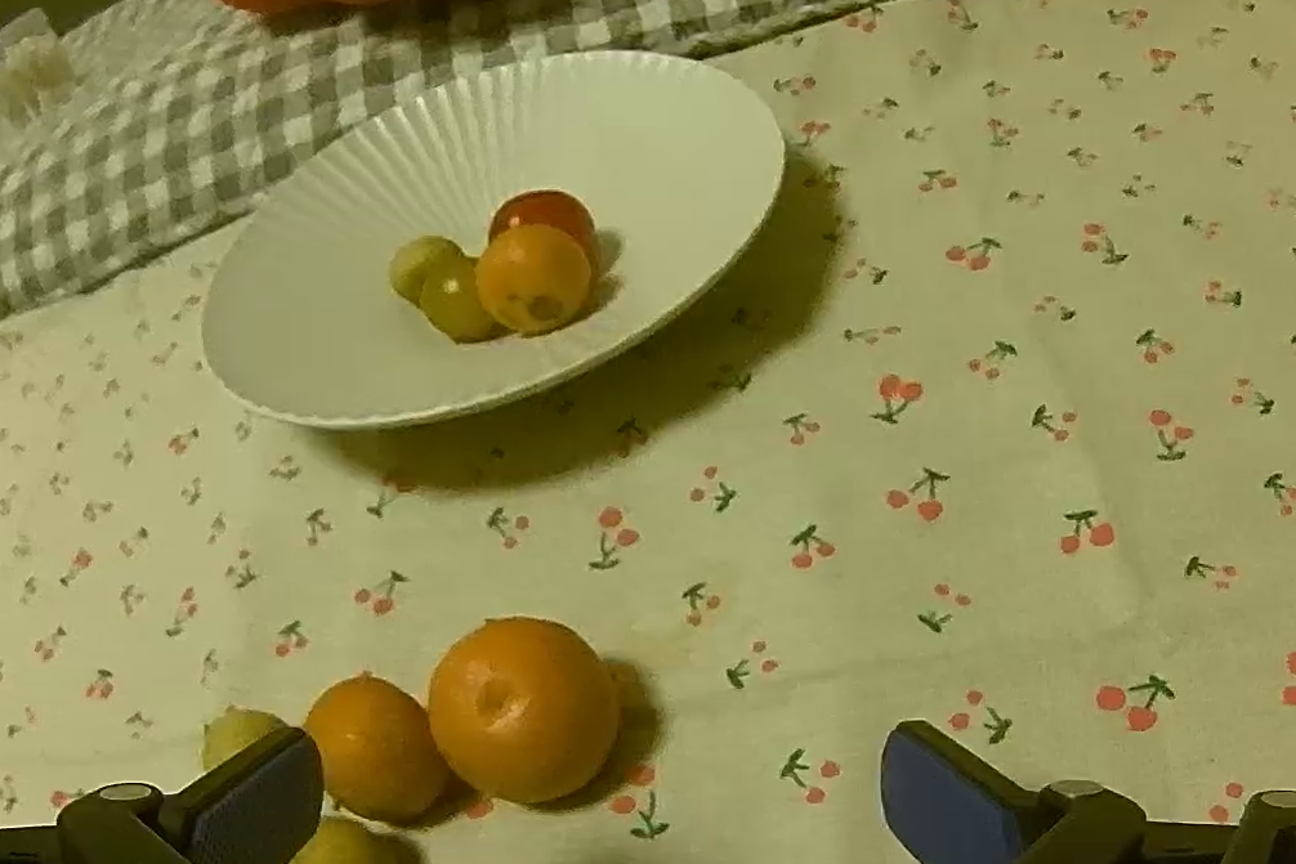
Work out how far the white ribbed plate is from the camera's viewpoint.
=> 333 mm
Ignore everything else; how wide is the orange at (523,706)?
=> 41 mm
Compare the depth of the orange at (523,706) and the green fruit at (451,299). Which is farther?
=> the green fruit
